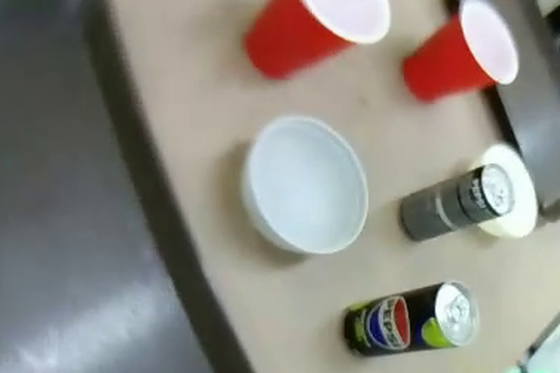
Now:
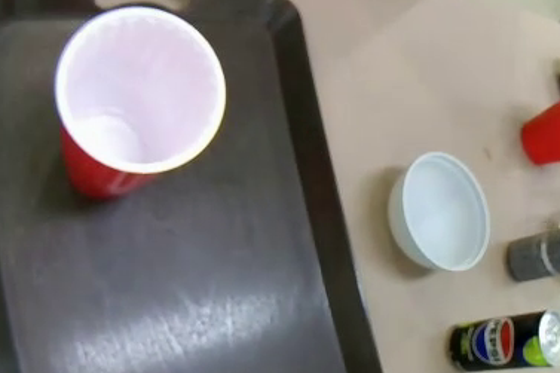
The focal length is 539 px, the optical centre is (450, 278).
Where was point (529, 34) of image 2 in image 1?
out of view
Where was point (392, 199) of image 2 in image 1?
[242, 183]
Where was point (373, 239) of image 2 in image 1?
[231, 230]
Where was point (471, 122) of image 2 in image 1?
[339, 67]
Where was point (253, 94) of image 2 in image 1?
[64, 94]
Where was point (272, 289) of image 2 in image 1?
[117, 319]
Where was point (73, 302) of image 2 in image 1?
out of view
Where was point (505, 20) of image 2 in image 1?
out of view
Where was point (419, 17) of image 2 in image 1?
out of view
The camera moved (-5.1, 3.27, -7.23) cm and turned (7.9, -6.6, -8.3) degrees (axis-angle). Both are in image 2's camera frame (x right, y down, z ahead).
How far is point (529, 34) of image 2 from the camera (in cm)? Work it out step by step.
In image 1: out of view, so can't triangulate
Depth: about 77.3 cm
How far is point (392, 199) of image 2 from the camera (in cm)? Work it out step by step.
In image 1: (242, 183)
Lens distortion: too large to triangulate
Depth: about 46.6 cm
